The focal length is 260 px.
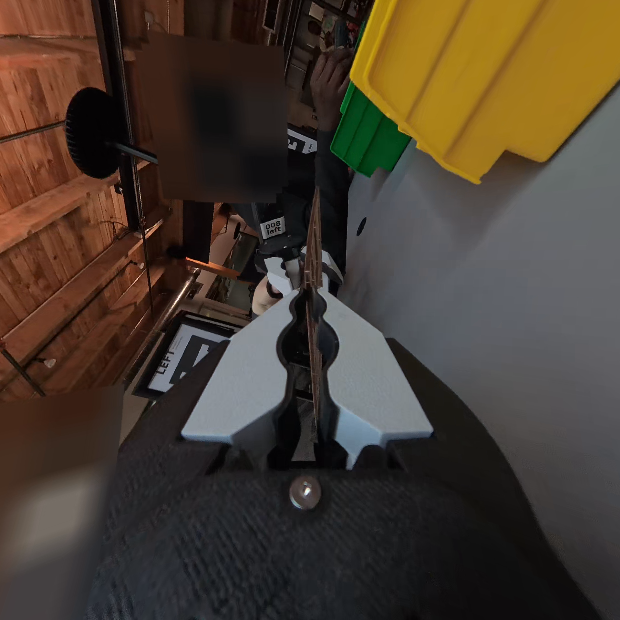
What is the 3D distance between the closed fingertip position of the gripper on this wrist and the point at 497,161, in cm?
14.8

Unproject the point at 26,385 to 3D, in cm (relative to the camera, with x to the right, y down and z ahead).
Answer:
(-361.7, 96.8, 332.4)

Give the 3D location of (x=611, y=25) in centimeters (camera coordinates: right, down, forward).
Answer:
(11.3, -10.7, 9.8)

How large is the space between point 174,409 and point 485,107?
0.17 m

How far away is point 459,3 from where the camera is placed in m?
0.09

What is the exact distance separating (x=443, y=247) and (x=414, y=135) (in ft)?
0.32

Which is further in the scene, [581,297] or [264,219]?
[264,219]

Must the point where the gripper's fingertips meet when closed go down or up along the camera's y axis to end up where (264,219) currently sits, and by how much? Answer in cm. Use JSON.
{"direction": "up", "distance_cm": 12.1}

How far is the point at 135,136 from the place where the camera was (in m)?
3.59

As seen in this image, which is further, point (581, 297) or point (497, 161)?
point (497, 161)

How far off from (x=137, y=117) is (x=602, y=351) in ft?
15.86

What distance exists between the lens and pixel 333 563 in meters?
0.04

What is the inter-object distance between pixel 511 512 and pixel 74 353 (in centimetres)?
554.9

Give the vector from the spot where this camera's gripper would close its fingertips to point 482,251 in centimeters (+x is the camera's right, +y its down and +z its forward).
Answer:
(10.5, -2.2, 0.2)

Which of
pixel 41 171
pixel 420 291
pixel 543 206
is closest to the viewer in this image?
pixel 543 206

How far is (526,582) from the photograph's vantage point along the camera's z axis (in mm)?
40

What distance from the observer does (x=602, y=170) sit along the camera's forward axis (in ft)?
0.35

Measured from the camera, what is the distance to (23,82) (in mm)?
2315

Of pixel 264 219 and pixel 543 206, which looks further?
pixel 264 219

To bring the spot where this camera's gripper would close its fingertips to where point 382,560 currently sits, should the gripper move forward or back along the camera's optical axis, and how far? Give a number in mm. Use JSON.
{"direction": "back", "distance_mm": 111}

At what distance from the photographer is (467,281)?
0.523 ft

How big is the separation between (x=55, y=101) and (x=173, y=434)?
421.2 cm

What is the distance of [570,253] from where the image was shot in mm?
108

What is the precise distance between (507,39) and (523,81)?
0.02 metres

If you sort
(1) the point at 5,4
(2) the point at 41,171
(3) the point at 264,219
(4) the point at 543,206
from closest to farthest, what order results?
(4) the point at 543,206 → (3) the point at 264,219 → (1) the point at 5,4 → (2) the point at 41,171

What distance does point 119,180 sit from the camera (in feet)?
11.80

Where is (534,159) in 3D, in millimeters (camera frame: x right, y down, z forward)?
(113, -75, 131)
